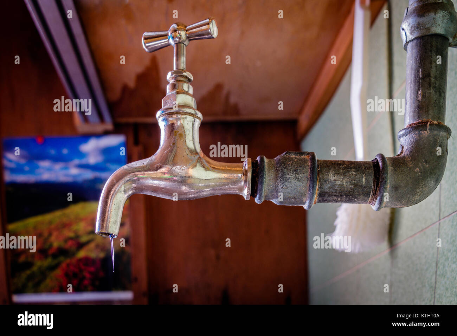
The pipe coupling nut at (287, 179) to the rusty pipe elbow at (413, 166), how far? 74 mm.
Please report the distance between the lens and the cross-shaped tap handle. 293 mm.
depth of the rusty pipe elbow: 266 mm.
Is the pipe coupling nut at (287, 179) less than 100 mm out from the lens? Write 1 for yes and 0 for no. 0
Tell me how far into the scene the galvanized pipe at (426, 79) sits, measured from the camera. 268 mm.
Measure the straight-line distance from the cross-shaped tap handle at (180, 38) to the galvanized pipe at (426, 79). 153 mm.
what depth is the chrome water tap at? 287 mm.
